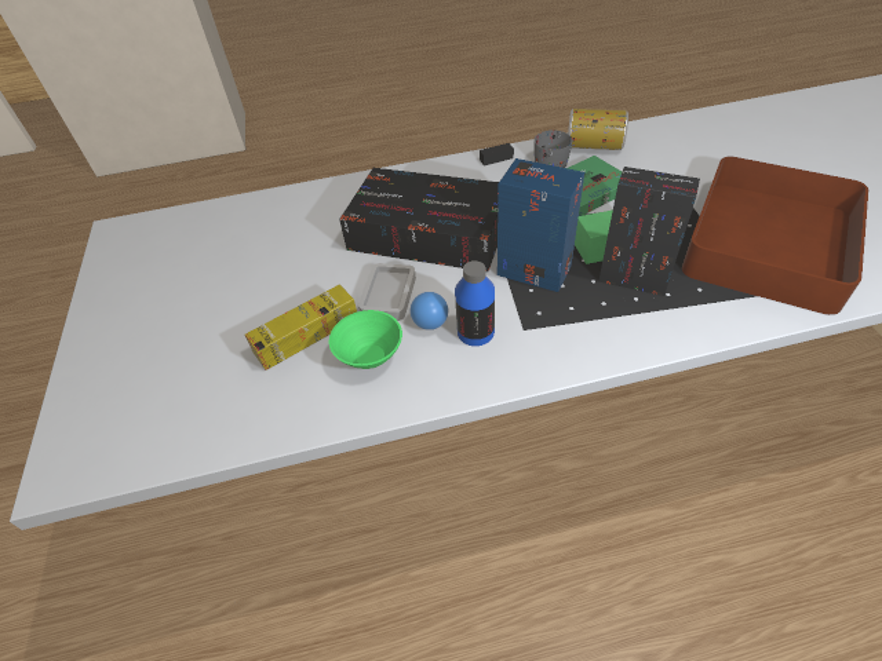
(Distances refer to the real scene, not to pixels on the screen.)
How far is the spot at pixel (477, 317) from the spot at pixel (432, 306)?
7 cm.
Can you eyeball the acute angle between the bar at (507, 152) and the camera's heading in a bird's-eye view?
74 degrees.
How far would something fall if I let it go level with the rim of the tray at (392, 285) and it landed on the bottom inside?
1 cm.
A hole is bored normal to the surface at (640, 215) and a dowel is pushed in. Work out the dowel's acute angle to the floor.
0 degrees.
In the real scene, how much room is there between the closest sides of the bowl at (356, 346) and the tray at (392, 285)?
3 cm.
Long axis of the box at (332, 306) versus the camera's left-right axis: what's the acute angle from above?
37 degrees.
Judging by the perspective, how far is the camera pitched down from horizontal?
48 degrees.
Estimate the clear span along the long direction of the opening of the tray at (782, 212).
26 cm.
